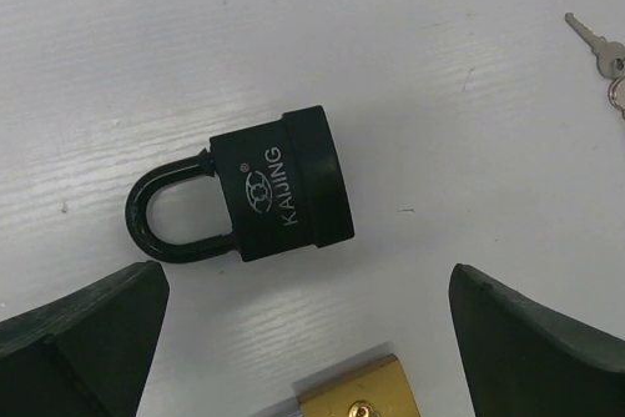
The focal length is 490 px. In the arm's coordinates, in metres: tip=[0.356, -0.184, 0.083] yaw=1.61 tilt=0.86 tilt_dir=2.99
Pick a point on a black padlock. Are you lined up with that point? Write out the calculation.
Black padlock: at (278, 169)
Spot straight below the gripper: (284, 250)
Error right in the image ≈ -0.003 m
Error up in the image ≈ 0.033 m
Image right, in the arm's axes = (cos(yaw), sin(yaw)) = (cos(1.61), sin(1.61)) = (-0.039, 0.999)
Image up, in the arm's axes = (-sin(yaw), cos(yaw)) = (-0.999, -0.039)
Move = error right × image right + error up × image up = -0.003 × (-0.039, 0.999) + 0.033 × (-0.999, -0.039) = (-0.033, -0.004) m
Target = tip + move = (0.356, -0.184) + (-0.033, -0.004) = (0.323, -0.188) m
Length of the move = √((-0.033)² + (-0.004)²) = 0.033 m
Lined up (within 0.02 m)? 0.033 ≥ 0.02, so no
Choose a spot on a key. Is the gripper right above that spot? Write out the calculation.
Key: at (610, 53)
Spot straight below the gripper: (284, 250)
Error right in the image ≈ 0.171 m
Error up in the image ≈ 0.095 m
Image right, in the arm's axes = (cos(yaw), sin(yaw)) = (cos(1.61), sin(1.61)) = (-0.039, 0.999)
Image up, in the arm's axes = (-sin(yaw), cos(yaw)) = (-0.999, -0.039)
Move = error right × image right + error up × image up = 0.171 × (-0.039, 0.999) + 0.095 × (-0.999, -0.039) = (-0.102, 0.167) m
Target = tip + move = (0.356, -0.184) + (-0.102, 0.167) = (0.254, -0.017) m
Length of the move = √((-0.102)² + 0.167²) = 0.196 m
Lined up (within 0.02 m)? 0.196 ≥ 0.02, so no
